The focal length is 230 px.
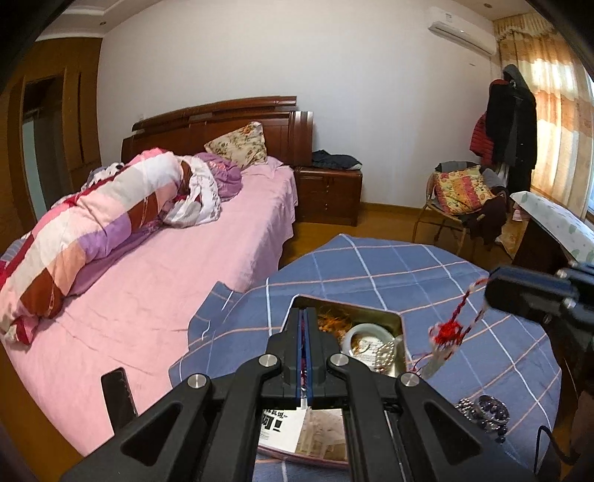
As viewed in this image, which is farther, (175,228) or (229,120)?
(229,120)

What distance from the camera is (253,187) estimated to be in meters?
1.319

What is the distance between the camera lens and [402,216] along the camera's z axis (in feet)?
7.019

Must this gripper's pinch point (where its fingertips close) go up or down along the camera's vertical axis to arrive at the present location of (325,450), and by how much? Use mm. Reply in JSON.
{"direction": "down", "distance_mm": 157}

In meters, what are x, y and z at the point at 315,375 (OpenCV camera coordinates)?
(0.006, 0.042, 0.073)

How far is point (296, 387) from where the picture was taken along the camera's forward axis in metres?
0.070

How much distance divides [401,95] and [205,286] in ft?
7.182

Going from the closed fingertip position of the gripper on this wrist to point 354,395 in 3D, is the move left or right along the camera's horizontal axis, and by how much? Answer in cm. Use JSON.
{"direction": "right", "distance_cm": 1.7}

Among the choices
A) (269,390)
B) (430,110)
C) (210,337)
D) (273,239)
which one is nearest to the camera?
(269,390)

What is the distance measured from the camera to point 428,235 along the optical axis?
1.797 meters

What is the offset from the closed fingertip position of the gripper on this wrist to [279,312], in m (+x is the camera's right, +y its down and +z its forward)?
(-0.029, 0.048, 0.195)

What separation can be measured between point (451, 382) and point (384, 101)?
217.6 centimetres

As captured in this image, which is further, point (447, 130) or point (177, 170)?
point (447, 130)

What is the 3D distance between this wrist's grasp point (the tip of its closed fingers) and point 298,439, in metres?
0.155

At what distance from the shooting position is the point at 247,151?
5.075 ft

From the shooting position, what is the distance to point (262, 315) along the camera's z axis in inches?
12.60

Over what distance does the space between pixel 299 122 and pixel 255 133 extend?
0.363 metres

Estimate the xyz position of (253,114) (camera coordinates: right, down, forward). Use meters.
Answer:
(-0.391, -1.192, 1.629)

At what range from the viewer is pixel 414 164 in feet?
6.317

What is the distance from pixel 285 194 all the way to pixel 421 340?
3.991 ft

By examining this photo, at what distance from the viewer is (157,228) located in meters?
0.852

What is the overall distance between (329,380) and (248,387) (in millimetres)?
28

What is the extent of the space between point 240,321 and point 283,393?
26.0 cm

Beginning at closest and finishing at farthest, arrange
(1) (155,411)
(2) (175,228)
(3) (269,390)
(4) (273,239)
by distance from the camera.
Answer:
1. (1) (155,411)
2. (3) (269,390)
3. (2) (175,228)
4. (4) (273,239)

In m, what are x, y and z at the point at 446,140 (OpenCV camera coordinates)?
(1.465, -1.160, 1.727)

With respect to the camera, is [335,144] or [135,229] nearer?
[135,229]

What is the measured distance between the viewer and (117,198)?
62.1 cm
